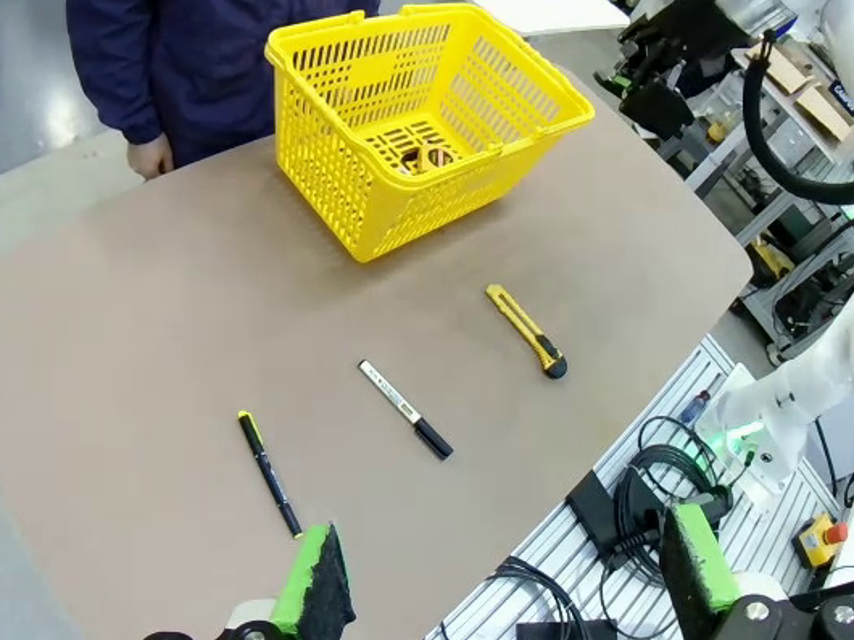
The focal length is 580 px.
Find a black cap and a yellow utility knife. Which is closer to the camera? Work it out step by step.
Black cap: pixel (434, 439), depth ≈ 60.6 cm
Yellow utility knife: pixel (527, 331), depth ≈ 72.5 cm
Depths: 60.6 < 72.5
Closer to the camera: black cap
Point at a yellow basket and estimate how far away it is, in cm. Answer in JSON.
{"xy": [348, 215], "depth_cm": 62.0}
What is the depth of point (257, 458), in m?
0.526
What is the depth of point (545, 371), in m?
0.711
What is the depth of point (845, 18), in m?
0.325
